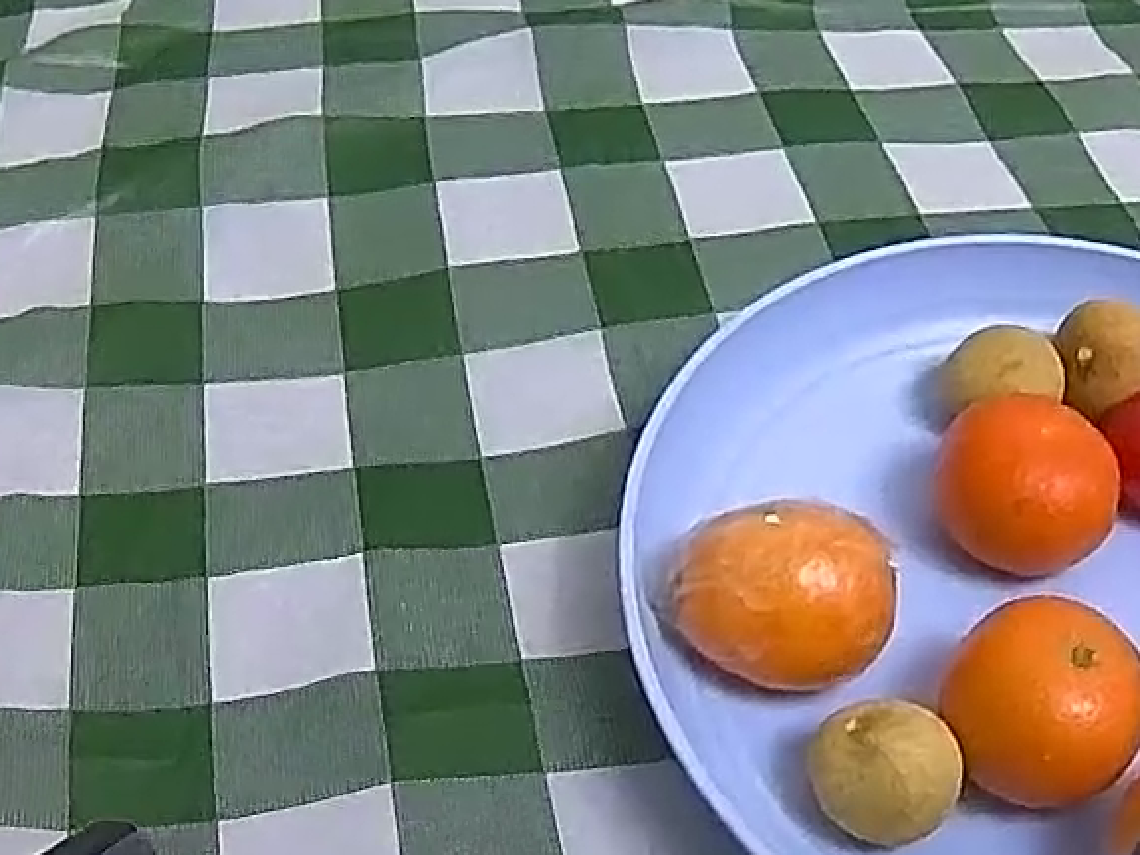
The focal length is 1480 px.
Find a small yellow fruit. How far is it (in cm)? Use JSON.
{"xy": [885, 766], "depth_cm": 24.4}
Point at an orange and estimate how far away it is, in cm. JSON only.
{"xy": [1049, 703], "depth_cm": 24.7}
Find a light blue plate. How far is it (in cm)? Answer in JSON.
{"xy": [807, 399], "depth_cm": 31.8}
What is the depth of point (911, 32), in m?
0.435
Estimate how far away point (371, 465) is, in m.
0.315
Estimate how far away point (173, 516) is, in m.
0.300
